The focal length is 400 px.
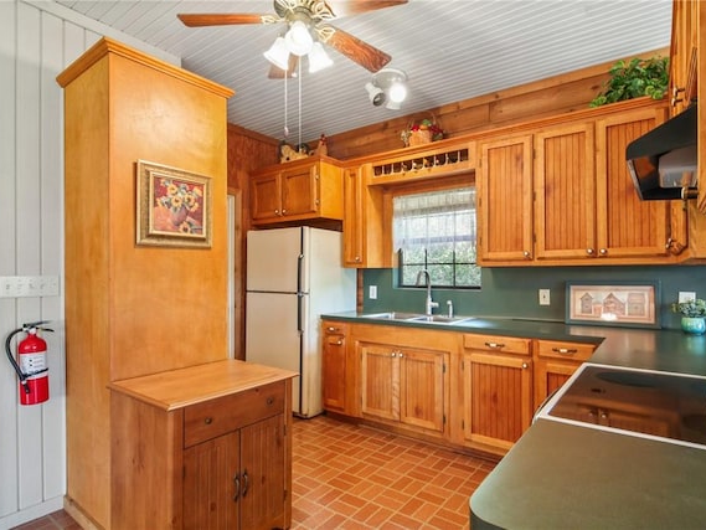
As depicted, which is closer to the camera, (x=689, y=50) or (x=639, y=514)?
(x=639, y=514)

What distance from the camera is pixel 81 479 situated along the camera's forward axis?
2156 millimetres

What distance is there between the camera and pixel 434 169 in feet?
10.7

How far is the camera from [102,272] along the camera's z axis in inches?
78.6

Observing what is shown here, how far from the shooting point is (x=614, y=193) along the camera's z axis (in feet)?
8.16

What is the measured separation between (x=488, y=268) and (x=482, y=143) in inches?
39.4

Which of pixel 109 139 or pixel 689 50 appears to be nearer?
pixel 689 50

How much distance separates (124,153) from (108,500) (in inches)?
66.2

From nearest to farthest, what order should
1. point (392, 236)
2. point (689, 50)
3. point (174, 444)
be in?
1. point (689, 50)
2. point (174, 444)
3. point (392, 236)

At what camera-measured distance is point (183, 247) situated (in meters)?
2.22

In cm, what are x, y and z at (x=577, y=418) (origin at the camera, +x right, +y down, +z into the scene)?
(58, 40, 100)

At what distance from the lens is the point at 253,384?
188 centimetres

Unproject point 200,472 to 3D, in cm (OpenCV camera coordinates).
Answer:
(-63, 86, 166)

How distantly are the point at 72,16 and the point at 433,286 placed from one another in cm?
317

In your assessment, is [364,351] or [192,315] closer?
[192,315]

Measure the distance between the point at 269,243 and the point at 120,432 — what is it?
7.22 ft

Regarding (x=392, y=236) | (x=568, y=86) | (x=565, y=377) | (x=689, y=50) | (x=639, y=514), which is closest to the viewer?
(x=639, y=514)

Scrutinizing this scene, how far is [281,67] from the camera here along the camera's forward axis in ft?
6.69

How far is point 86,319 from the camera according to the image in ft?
6.95

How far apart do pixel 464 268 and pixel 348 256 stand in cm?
109

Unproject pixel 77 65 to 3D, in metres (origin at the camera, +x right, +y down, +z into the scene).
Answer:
(-1.43, -1.04, 2.10)

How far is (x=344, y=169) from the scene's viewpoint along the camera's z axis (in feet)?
12.6

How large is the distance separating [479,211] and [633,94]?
1187mm
